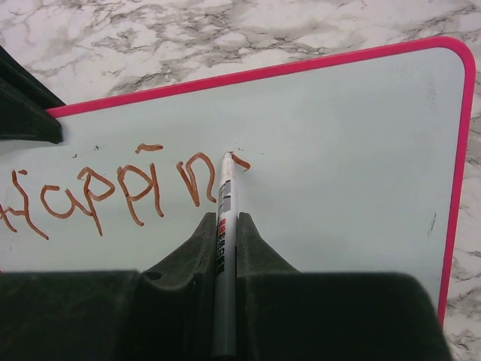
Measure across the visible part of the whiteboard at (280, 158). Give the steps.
True size ≈ 25.9 cm
Endpoints: (63, 142), (454, 172)
Size in the image = √((454 - 63)² + (172 - 142)²) = 392 px
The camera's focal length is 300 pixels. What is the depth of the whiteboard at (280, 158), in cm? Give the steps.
Depth = focal length × true size / size in the image = 300 × 25.9 / 392 = 19.8 cm
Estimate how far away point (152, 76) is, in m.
0.410
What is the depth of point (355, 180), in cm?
19.9
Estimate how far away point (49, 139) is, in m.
0.182
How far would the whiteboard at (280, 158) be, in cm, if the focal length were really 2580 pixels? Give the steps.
Depth = focal length × true size / size in the image = 2580 × 25.9 / 392 = 170.5 cm
